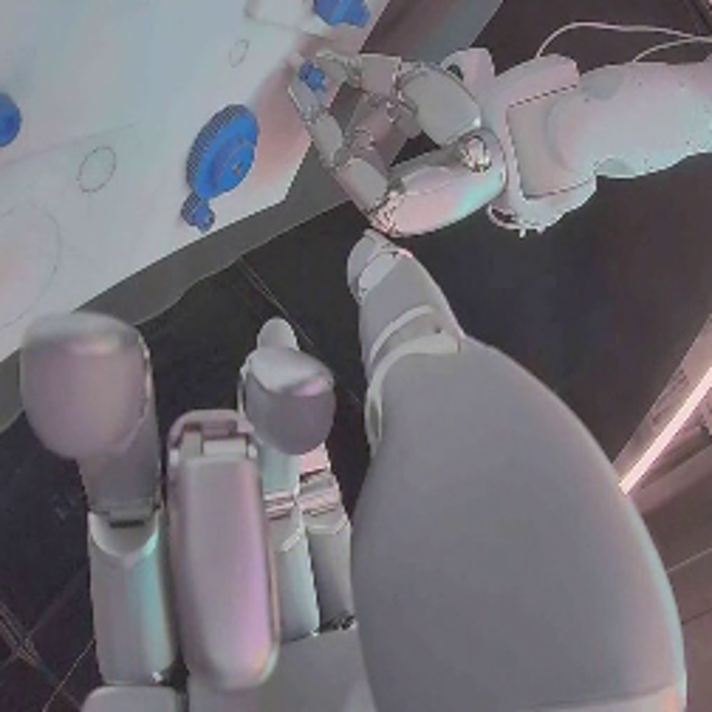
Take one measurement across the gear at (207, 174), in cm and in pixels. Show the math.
Real span ≈ 7.9 cm
Edges: (181, 215), (250, 111)
Span in pixels = sqrt((250 - 181)^2 + (215 - 111)^2) = 125 px
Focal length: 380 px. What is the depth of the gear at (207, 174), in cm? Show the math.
Distance = focal length * real span / span in pixels = 380 * 7.9 / 125 = 24.0 cm
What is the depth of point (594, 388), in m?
1.12
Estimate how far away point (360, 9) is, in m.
0.22
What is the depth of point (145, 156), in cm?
18.1
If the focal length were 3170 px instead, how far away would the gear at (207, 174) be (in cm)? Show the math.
Distance = focal length * real span / span in pixels = 3170 * 7.9 / 125 = 200.3 cm
